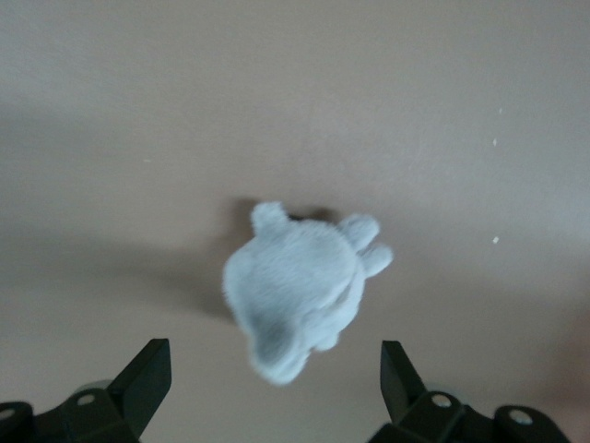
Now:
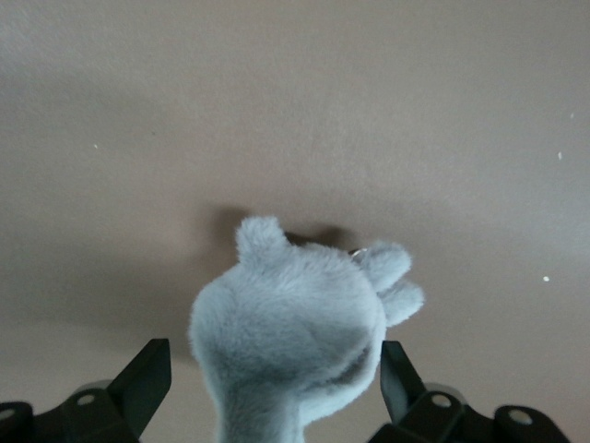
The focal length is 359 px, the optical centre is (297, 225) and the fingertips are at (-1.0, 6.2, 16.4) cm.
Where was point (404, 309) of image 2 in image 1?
[378, 264]
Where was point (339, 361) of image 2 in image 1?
[330, 293]
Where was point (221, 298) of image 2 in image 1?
[246, 258]
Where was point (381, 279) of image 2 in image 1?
[357, 240]
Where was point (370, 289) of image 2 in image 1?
[349, 248]
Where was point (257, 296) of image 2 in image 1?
[270, 255]
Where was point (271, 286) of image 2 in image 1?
[279, 248]
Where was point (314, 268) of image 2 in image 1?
[308, 234]
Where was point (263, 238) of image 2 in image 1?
[271, 217]
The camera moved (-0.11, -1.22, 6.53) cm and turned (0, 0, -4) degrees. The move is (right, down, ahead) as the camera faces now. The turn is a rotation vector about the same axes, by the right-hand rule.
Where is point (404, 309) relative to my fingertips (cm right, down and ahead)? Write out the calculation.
In image 1: (378, 264)
Lens distortion: small
Corrected for the turn = (378, 264) rotated by (0, 0, 4) degrees = (375, 270)
Shift in y = 270 − 309 = -39 px
Pixels from centre = 270 − 225 = 45 px
Depth = (focal length × move down − pixels from centre × move ahead) ÷ shift = (359 × (-1.22) − 45 × 6.53) ÷ (-39) = (-437.98 − 293.85) ÷ (-39) = -731.83 ÷ (-39) = 18.8 cm
Right of the camera = (x − centre x) × depth ÷ focal length = (404 − 297) × 18.8 ÷ 359 = 5.6 cm
Down from the camera = (y − centre y) × depth ÷ focal length = (309 − 225) × 18.8 ÷ 359 = 4.4 cm
Offset = (right, down, depth) − fingertips = (5.6, 4.4, 18.8) − (-1.0, 6.2, 16.4) = (6.6, -1.8, 2.4) cm
Is that point where the fingertips would close? no
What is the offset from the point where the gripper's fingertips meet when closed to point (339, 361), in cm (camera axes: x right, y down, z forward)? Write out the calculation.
In image 1: (330, 293)
Lens distortion: small
Corrected for the turn = (330, 293) rotated by (0, 0, 4) degrees = (325, 295)
Shift in y = 295 − 361 = -66 px
Pixels from centre = 295 − 225 = 70 px
Depth = (focal length × move down − pixels from centre × move ahead) ÷ shift = (359 × (-1.22) − 70 × 6.53) ÷ (-66) = (-437.98 − 457.1) ÷ (-66) = -895.08 ÷ (-66) = 13.6 cm
Right of the camera = (x − centre x) × depth ÷ focal length = (339 − 297) × 13.6 ÷ 359 = 1.6 cm
Down from the camera = (y − centre y) × depth ÷ focal length = (361 − 225) × 13.6 ÷ 359 = 5.2 cm
Offset = (right, down, depth) − fingertips = (1.6, 5.2, 13.6) − (-1.0, 6.2, 16.4) = (2.6, -1.0, -2.8) cm
Is that point where the fingertips would close? maybe
